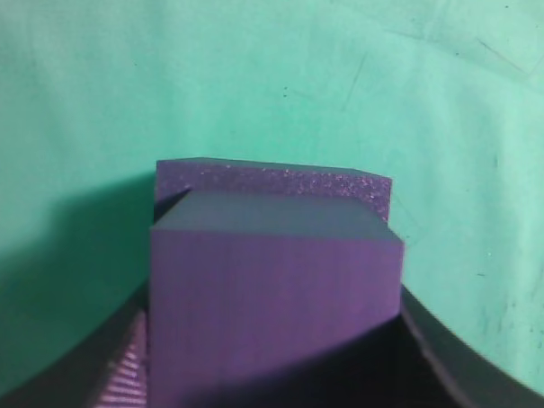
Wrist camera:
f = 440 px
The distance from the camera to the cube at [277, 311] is 9.4 centimetres.
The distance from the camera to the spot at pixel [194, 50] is 22.5 centimetres.
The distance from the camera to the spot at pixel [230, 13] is 22.2 centimetres.
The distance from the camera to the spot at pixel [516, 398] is 6.9 centimetres.
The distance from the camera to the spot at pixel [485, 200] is 22.9 centimetres.
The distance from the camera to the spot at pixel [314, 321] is 9.5 centimetres.
